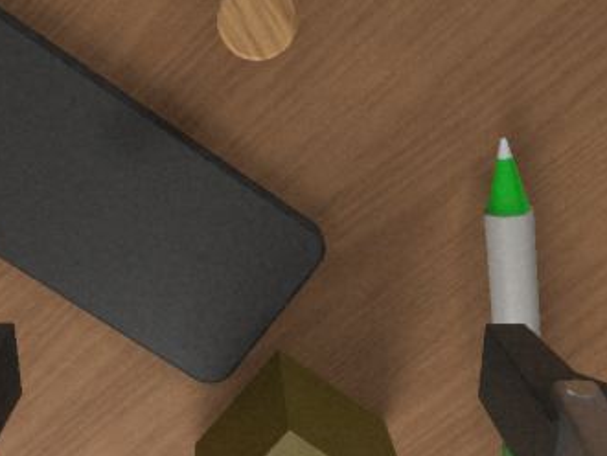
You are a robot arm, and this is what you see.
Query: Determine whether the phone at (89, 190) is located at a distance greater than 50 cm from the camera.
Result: no
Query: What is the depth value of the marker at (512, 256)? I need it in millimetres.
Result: 255
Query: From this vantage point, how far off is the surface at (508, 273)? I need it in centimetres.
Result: 25.8
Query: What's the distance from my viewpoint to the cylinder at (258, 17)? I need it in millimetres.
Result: 193
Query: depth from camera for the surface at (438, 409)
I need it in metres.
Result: 0.290
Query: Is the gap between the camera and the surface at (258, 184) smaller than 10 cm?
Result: no
